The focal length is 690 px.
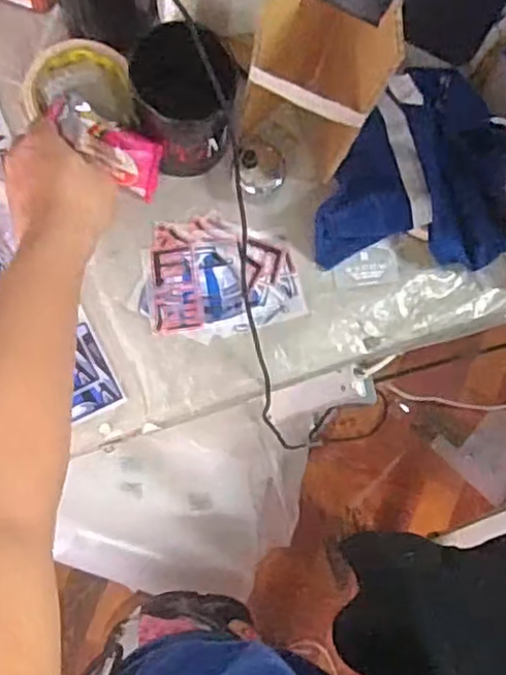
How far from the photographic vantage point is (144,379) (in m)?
0.579

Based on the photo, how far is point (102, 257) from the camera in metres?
0.593

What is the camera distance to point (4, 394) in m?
0.348

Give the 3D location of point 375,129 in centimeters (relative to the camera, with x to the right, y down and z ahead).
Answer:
(10.7, -18.0, 62.1)

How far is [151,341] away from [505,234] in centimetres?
32.4

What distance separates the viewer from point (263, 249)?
24.28 inches

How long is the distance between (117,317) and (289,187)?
0.630ft

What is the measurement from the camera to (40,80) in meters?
0.609

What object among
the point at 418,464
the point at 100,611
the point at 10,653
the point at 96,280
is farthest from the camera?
the point at 418,464

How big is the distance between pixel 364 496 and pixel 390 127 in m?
0.895

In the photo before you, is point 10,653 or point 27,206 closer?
point 10,653

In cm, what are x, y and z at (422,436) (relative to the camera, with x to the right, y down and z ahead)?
(34.5, 20.3, 138.8)

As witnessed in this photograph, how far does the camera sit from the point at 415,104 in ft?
1.911

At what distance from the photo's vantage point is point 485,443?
1.397 metres

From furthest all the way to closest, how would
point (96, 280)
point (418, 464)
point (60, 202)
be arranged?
point (418, 464) > point (96, 280) > point (60, 202)

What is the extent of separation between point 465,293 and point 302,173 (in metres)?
0.182

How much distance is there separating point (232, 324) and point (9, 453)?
0.970 feet

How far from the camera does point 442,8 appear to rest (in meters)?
0.454

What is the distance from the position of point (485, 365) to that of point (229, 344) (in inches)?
37.64

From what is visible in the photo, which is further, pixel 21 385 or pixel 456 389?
pixel 456 389

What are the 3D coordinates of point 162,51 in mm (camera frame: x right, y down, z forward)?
(-67, -210, 531)

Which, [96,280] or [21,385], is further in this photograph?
[96,280]

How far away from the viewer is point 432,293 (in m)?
0.624
